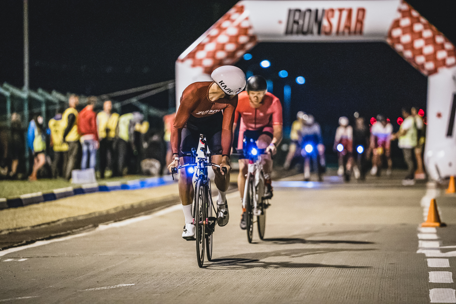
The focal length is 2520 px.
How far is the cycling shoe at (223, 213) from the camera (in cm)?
2003.0
